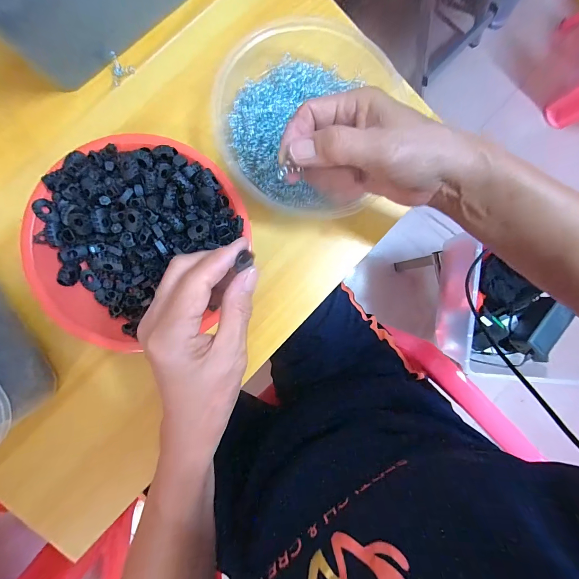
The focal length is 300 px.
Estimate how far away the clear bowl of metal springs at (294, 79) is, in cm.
30.8
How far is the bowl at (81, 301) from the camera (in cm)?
28.1
